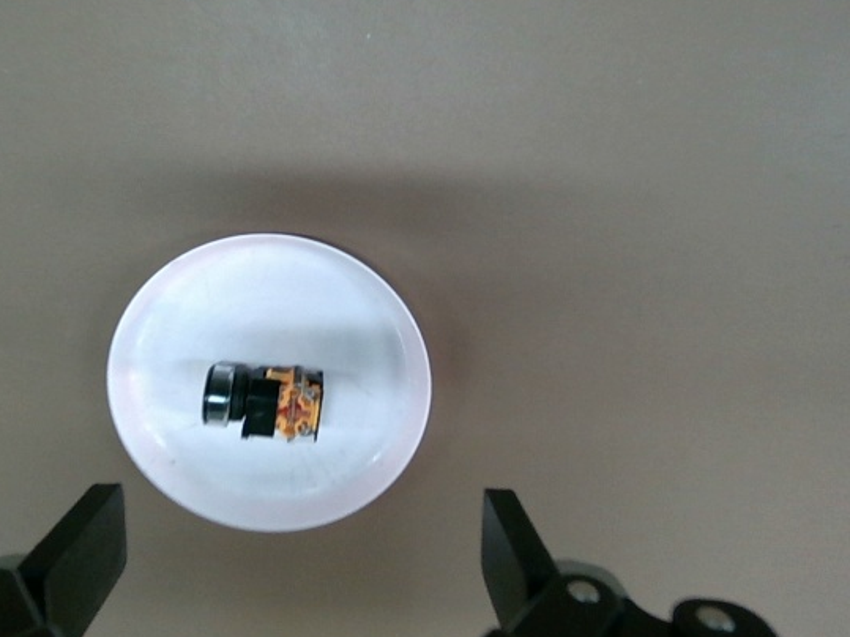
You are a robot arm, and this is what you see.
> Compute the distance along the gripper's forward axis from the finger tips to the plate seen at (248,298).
approx. 19.3 cm
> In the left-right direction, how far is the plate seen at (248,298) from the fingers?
left: 4.5 cm
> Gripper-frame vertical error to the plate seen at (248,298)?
up: 2.8 cm
